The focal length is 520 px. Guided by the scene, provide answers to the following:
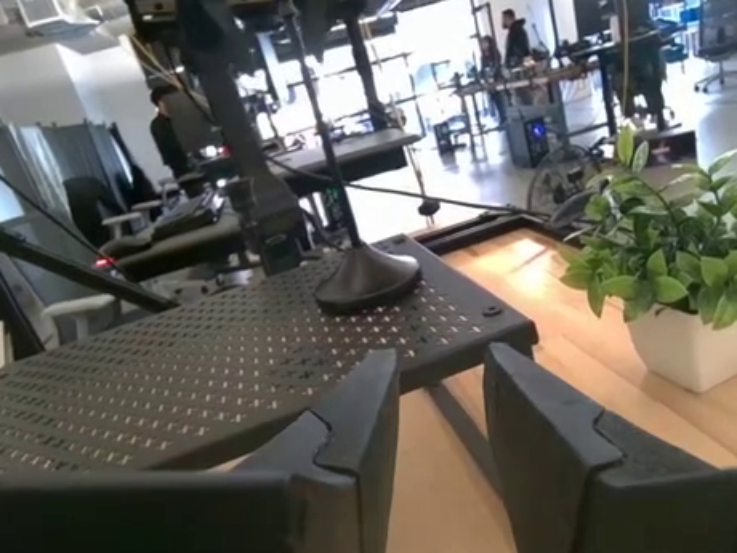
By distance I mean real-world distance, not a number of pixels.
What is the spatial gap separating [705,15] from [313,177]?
5105 mm

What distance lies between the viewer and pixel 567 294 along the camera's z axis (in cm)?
54.4

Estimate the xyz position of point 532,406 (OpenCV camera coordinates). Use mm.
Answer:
(24, 19, 73)

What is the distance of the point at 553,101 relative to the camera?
4.16 meters

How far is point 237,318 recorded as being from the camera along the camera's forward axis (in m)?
0.34

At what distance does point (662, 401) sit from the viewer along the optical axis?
1.151 feet

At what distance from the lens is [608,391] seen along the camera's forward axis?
0.38 metres

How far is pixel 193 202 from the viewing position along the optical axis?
1547mm

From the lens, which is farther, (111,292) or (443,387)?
(111,292)

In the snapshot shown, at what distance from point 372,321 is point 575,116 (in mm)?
4549

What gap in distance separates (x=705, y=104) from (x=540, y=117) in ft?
7.46

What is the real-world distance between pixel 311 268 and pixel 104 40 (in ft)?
17.14

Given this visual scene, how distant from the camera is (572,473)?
62mm

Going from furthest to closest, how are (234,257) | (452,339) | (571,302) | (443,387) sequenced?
(234,257) → (571,302) → (443,387) → (452,339)

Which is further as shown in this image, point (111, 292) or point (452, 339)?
point (111, 292)

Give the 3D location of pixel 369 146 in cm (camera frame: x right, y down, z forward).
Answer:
(0.4, -28.7, 115.0)

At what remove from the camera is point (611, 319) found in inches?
18.54

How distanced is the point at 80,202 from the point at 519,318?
3976mm

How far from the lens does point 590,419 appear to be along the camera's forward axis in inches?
2.69

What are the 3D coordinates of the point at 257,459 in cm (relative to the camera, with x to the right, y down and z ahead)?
(-1.3, 2.2, 6.3)

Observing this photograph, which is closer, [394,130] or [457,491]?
[457,491]

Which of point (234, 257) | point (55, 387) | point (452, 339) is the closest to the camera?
point (452, 339)

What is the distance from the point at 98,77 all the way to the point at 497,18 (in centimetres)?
352.6
